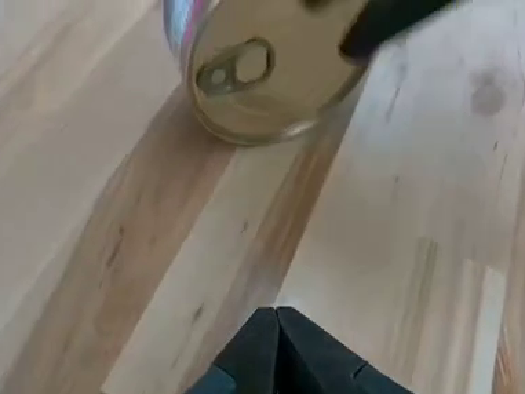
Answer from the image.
1. How much higher or lower than the tool line is the gold-lidded tin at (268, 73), as seen by the wrist camera?
About 0.062 metres up.
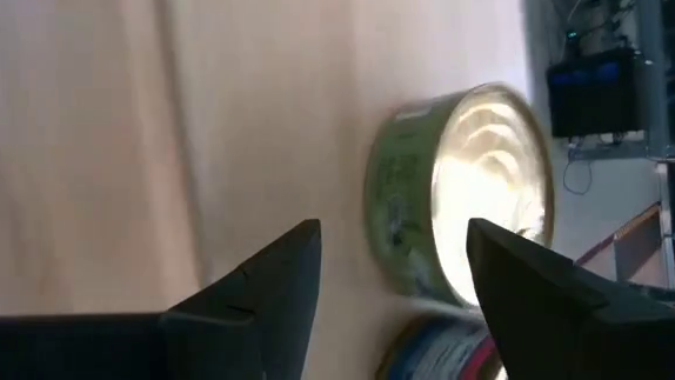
2. How much higher or lower than the tool line is the blue-and-red labelled tin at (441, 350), as seen by the wrist camera?
About 0.057 metres down.
